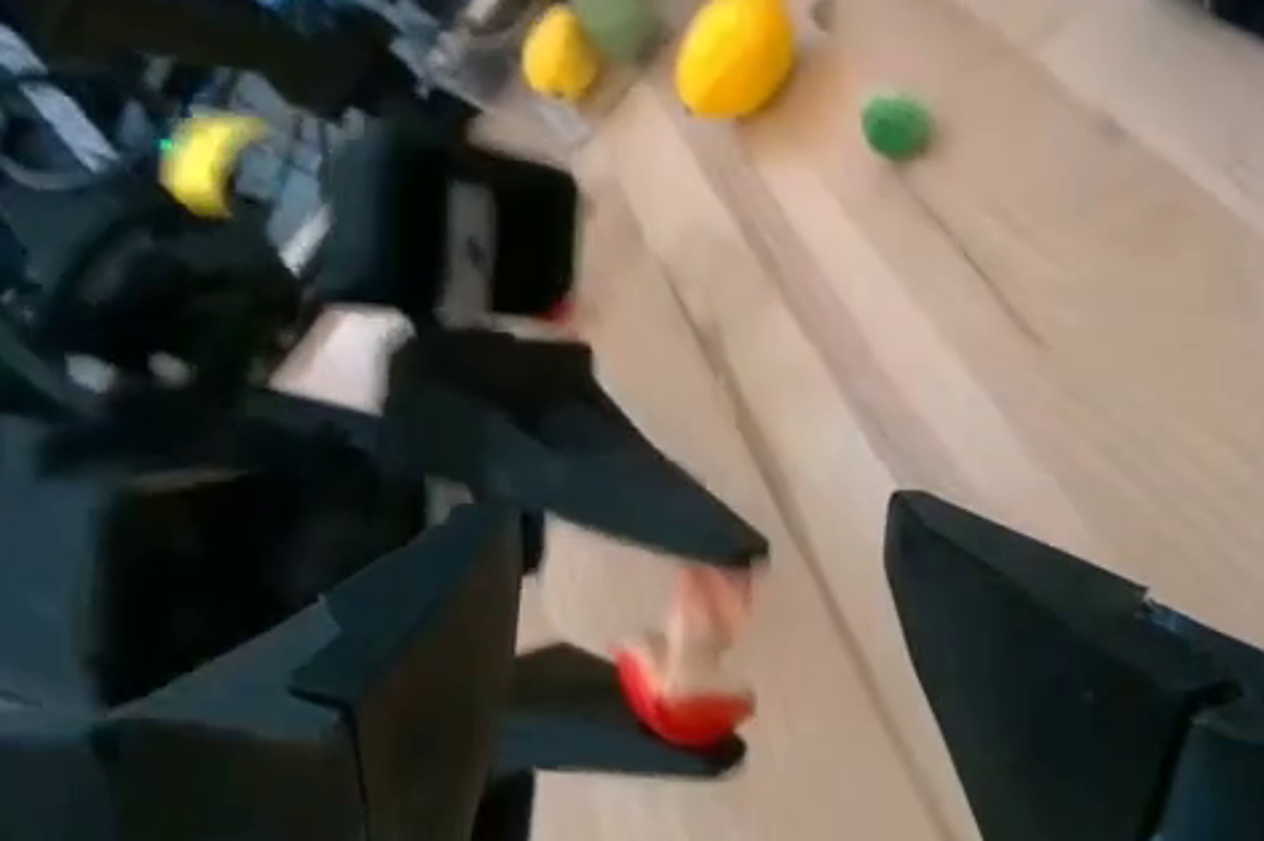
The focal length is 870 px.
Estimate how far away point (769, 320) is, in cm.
40.3
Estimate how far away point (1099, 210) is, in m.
0.306
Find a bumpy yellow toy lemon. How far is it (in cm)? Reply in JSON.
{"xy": [737, 46], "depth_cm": 43.1}
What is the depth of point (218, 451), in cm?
18.1
